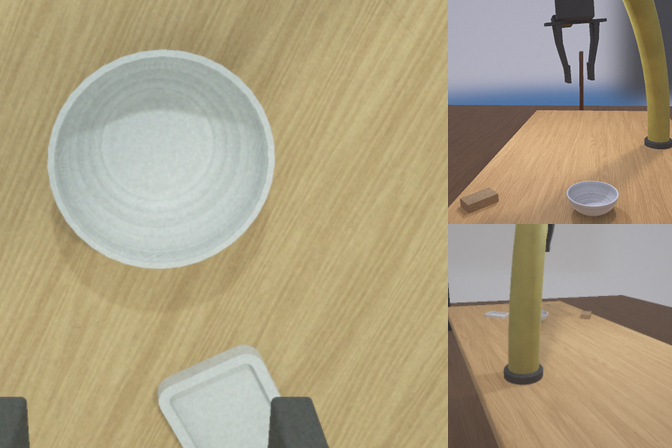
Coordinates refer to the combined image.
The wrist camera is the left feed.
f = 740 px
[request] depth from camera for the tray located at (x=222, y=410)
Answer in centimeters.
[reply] 45.4
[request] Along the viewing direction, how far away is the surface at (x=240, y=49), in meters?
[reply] 0.378
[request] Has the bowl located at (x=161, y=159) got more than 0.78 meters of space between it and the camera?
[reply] Nope
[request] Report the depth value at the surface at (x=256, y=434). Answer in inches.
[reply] 18.3
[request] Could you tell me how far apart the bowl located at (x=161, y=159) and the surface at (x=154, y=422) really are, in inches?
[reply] 6.7
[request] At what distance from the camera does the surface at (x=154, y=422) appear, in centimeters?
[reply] 45.4
